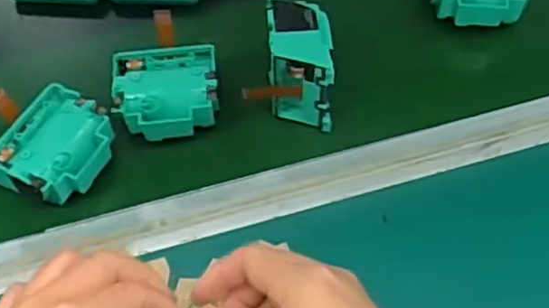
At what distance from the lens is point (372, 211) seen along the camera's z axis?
18.26 inches

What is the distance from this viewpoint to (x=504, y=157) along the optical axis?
1.558 feet

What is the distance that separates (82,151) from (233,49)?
0.507 feet

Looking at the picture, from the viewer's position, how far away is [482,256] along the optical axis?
450 mm

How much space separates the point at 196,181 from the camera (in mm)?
512

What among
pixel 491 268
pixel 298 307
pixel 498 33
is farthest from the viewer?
pixel 498 33

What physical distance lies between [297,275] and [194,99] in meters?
0.19

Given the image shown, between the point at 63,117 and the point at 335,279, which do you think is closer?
the point at 335,279

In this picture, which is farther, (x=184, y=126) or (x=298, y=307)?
(x=184, y=126)

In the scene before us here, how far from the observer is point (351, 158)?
1.582 ft

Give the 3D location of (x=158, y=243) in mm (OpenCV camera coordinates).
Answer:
(-76, 59, 448)

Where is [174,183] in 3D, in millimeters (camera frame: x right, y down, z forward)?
(-75, 22, 509)

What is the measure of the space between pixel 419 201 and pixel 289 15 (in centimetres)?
15.4

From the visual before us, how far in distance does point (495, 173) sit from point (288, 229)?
0.15 meters

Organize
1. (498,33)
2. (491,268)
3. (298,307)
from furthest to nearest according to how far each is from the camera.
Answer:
(498,33)
(491,268)
(298,307)

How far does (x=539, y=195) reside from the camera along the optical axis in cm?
46.4

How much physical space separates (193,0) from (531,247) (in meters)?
0.32

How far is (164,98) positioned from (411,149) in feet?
0.58

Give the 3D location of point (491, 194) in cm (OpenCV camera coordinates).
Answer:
(14.6, 2.7, 46.6)

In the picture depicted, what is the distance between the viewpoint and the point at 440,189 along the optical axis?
467 millimetres

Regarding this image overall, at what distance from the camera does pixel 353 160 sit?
1.578 ft

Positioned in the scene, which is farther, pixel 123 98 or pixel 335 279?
pixel 123 98

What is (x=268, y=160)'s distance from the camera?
20.37 inches
